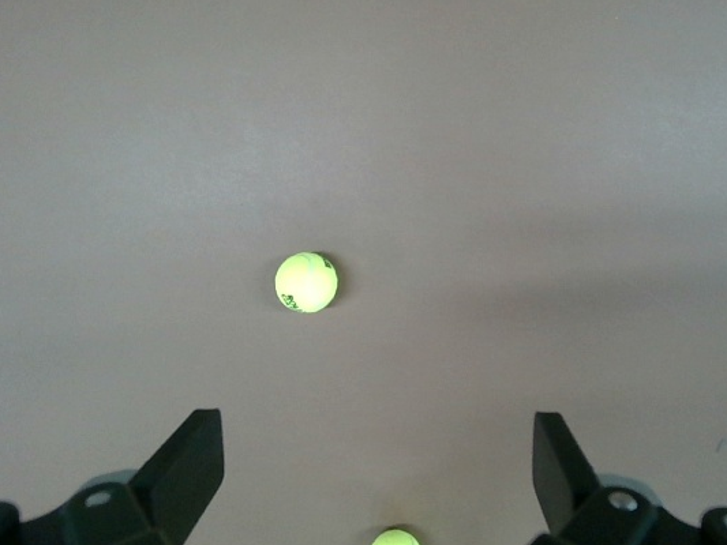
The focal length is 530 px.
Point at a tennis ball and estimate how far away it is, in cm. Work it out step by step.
Position in the image: (304, 277)
Endpoints: (276, 282), (337, 282)
Span in the image = 337 - 276 = 61 px
Real span ≈ 6.8 cm
Depth = focal length * real span / span in the image = 530 * 6.8 / 61 = 59.1 cm
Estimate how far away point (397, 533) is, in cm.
64.5
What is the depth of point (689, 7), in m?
0.60
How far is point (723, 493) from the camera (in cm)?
65.9
